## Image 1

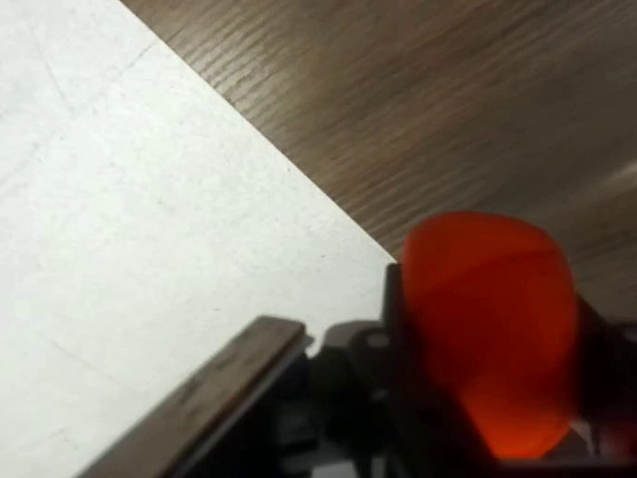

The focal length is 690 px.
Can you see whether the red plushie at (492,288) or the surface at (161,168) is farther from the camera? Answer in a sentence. Of the red plushie at (492,288) and the surface at (161,168), the one with the larger depth is the surface at (161,168).
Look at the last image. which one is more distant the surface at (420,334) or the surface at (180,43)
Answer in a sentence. Comparing the surface at (420,334) with the surface at (180,43), the object at greater depth is the surface at (180,43).
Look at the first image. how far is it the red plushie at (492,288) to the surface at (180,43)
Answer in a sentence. The distance from the red plushie at (492,288) to the surface at (180,43) is 11.6 cm.
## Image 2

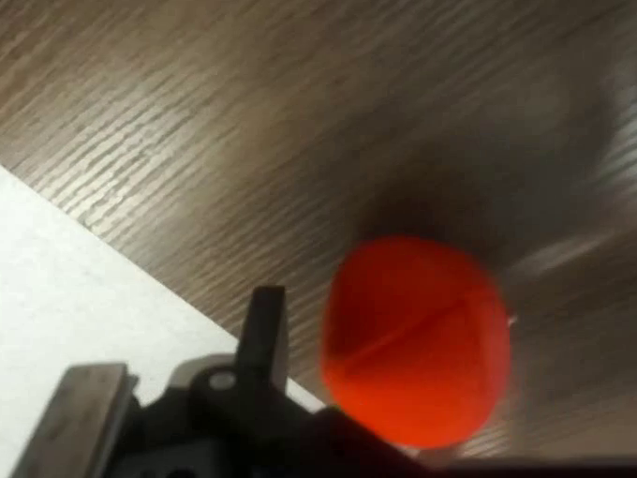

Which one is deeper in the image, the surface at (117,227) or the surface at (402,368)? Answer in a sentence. Of the surface at (402,368) and the surface at (117,227), the more distant from the viewpoint is the surface at (117,227).
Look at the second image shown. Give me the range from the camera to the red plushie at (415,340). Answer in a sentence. The red plushie at (415,340) is at a depth of 15.7 cm.
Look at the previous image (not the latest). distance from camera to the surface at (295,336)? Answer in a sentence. The distance from the camera to the surface at (295,336) is 12.6 cm.
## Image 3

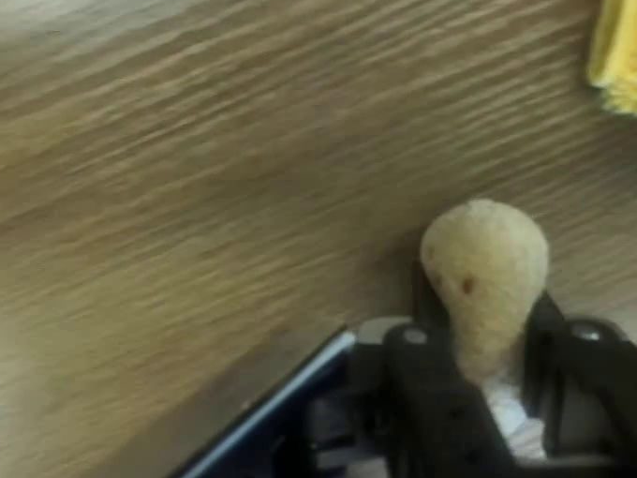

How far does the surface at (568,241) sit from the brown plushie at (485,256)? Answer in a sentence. The distance of the brown plushie at (485,256) from the surface at (568,241) is about 4.7 cm.
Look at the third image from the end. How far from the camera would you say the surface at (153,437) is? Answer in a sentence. The distance between the lens and the surface at (153,437) is 10.0 cm.
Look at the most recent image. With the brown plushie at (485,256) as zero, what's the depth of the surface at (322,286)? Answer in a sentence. Along the optical axis, the surface at (322,286) is offset behind the brown plushie at (485,256) by 3.4 cm.
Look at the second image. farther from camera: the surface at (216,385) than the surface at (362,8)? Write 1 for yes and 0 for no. 0
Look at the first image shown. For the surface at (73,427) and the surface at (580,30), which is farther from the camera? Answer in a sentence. Between the surface at (73,427) and the surface at (580,30), the more distant from the lens is the surface at (73,427).
